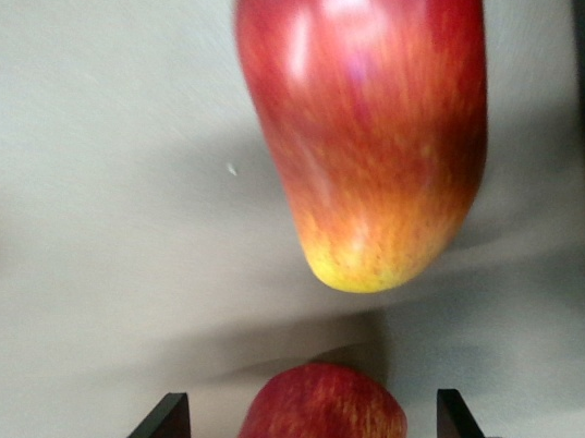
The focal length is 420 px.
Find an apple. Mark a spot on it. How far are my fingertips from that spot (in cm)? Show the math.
Where the fingertips would meet: pixel (315, 400), depth ≈ 16.4 cm
Apple: pixel (364, 70), depth ≈ 9.0 cm
Ahead = object depth − fingertip depth = 9.0 − 16.4 = -7.4 cm
Right of the fingertips ≈ 1.5 cm
Down from the fingertips ≈ -9.9 cm
Total distance = √(ahead² + right² + down²) = √((-7.4)² + 1.5² + (-9.9)²) = 12.5 cm
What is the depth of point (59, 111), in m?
0.153
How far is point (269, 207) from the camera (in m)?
0.163
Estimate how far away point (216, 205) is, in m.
0.164
